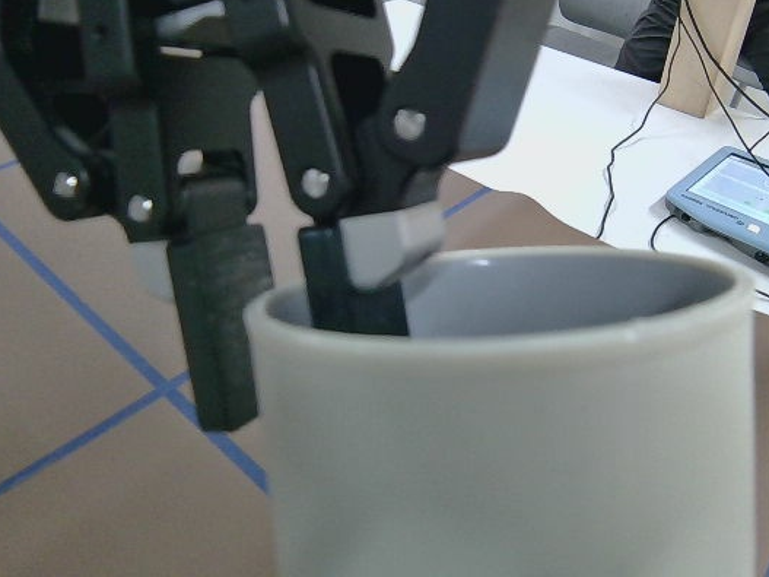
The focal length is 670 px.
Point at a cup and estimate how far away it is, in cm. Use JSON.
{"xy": [555, 427], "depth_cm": 9.6}
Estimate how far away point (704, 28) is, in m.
1.140
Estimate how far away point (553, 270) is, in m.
0.172
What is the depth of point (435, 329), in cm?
17.0
